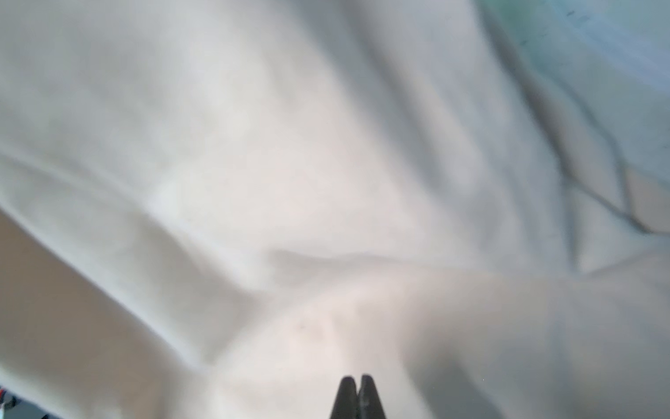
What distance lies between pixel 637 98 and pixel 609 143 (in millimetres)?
28

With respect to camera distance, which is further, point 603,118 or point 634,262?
point 603,118

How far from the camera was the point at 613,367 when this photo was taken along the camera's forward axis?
0.114 metres

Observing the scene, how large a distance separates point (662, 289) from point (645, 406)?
0.044 meters

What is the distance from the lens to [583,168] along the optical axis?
0.456 ft

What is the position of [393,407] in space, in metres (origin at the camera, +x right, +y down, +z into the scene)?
(0.028, 0.087, 0.138)

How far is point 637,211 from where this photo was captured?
0.125 metres

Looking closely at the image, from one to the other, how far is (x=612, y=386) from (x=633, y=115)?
0.118 meters

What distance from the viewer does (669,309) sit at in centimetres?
11.1

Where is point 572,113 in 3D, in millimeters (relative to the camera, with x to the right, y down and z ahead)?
(123, -46, 149)

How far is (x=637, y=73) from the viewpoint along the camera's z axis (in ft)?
0.477

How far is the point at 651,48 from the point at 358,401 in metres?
0.212

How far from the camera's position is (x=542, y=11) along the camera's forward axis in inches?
7.03

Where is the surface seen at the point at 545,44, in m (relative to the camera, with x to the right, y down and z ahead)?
(0.124, -0.090, 0.171)

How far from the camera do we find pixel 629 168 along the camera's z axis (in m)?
0.132

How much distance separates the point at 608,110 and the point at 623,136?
15 millimetres

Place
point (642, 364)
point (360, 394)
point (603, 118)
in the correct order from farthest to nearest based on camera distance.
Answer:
point (603, 118) → point (642, 364) → point (360, 394)

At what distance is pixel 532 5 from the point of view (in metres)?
0.183

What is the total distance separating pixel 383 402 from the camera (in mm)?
139

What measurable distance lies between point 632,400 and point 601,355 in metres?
0.017

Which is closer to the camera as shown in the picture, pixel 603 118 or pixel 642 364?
pixel 642 364

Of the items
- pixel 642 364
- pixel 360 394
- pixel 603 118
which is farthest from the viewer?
pixel 603 118
